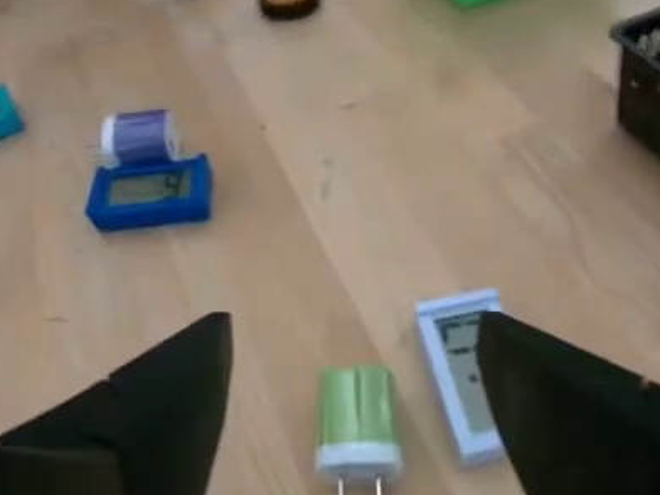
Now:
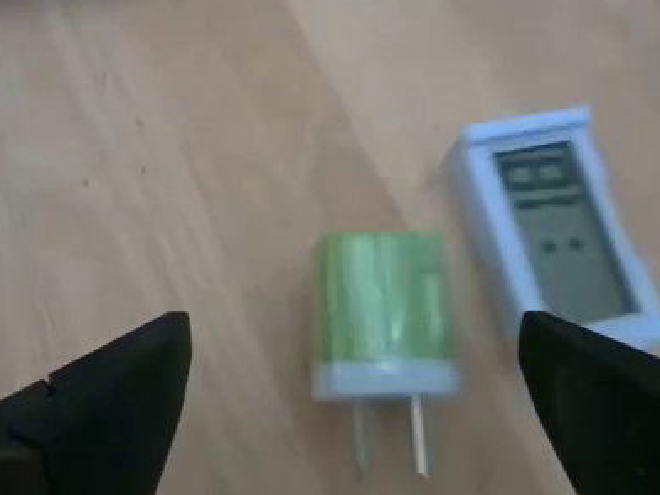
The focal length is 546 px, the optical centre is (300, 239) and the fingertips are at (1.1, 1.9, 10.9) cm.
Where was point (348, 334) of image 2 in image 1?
[333, 427]
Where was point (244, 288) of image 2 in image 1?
[279, 401]
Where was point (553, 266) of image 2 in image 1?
[474, 391]
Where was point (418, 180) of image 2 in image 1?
[396, 340]
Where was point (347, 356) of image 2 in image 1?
[331, 440]
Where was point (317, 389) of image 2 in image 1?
[316, 466]
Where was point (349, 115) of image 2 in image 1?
[350, 298]
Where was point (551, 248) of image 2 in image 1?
[474, 379]
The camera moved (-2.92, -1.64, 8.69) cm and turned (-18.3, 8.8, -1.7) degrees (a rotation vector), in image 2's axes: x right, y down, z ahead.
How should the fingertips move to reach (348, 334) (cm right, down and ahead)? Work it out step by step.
In image 1: (333, 427)
Lens distortion: small
Corrected for the turn = (333, 427) rotated by (18.3, -8.8, 1.7) degrees = (246, 245)
Disparity in x = 246 - 348 = -102 px
Pixels from centre = 246 - 300 = -54 px
Depth = (focal length * move right - pixels from centre * move ahead) / disparity = (546 * (-2.92) - (-54) * 8.69) / (-102) = (-1594.32 - (-469.26)) / (-102) = -1125.06 / (-102) = 11.0 cm
Right of the camera = (x - centre x) * depth / focal length = (348 - 300) * 11.0 / 546 = 1.0 cm
Down from the camera = (y - centre y) * depth / focal length = (334 - 239) * 11.0 / 546 = 1.9 cm
Offset = (right, down, depth) - fingertips = (1.0, 1.9, 11.0) - (1.1, 1.9, 10.9) = (-0.1, 0.0, 0.1) cm
Between the fingers? yes
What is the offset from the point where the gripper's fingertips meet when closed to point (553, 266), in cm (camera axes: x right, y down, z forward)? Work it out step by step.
In image 1: (474, 391)
Lens distortion: small
Corrected for the turn = (474, 391) rotated by (18.3, -8.8, 1.7) degrees = (378, 214)
Disparity in x = 378 - 553 = -175 px
Pixels from centre = 378 - 300 = 78 px
Depth = (focal length * move right - pixels from centre * move ahead) / disparity = (546 * (-2.92) - 78 * 8.69) / (-175) = (-1594.32 - 677.82) / (-175) = -2272.14 / (-175) = 13.0 cm
Right of the camera = (x - centre x) * depth / focal length = (553 - 300) * 13.0 / 546 = 6.0 cm
Down from the camera = (y - centre y) * depth / focal length = (266 - 239) * 13.0 / 546 = 0.6 cm
Offset = (right, down, depth) - fingertips = (6.0, 0.6, 13.0) - (1.1, 1.9, 10.9) = (4.9, -1.3, 2.1) cm
Between the fingers? no
